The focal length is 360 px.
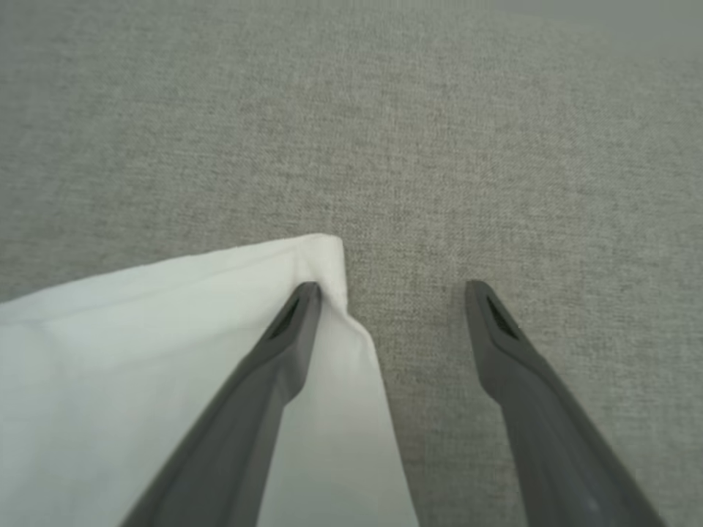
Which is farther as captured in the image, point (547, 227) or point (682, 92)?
point (682, 92)

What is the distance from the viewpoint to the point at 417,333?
0.327 ft

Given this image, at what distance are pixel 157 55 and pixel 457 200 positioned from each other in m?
0.111

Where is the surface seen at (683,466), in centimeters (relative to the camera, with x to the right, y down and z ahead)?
(9.6, 5.9, 9.4)

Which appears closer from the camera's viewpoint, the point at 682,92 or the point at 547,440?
the point at 547,440

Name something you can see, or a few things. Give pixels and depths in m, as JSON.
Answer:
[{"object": "white sleeve", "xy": [129, 352], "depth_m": 0.095}]

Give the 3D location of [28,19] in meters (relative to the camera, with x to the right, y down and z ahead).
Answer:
(-0.114, -0.086, 0.127)

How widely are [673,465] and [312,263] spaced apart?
4.67 inches

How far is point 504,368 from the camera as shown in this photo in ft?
0.249

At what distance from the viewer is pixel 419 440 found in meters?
0.093

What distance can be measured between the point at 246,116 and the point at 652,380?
149mm

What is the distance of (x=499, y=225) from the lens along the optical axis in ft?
0.362

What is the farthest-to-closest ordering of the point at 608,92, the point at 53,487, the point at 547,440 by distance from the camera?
the point at 608,92 → the point at 53,487 → the point at 547,440

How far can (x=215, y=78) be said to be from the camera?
0.121m

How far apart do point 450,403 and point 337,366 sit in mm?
32

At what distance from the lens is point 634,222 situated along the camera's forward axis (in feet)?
0.374

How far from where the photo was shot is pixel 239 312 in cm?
9.7

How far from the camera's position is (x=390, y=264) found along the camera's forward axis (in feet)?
0.343
